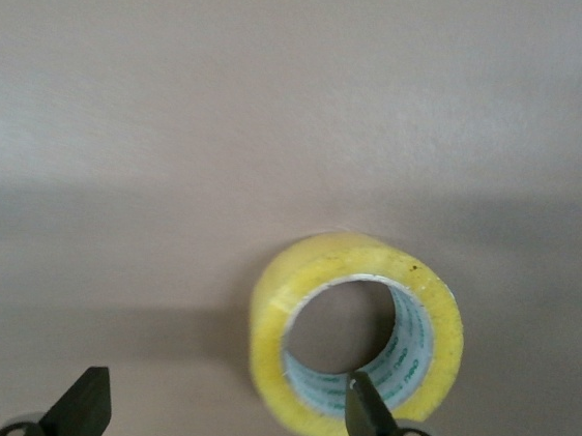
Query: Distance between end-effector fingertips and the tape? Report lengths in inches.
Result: 4.3 inches away.
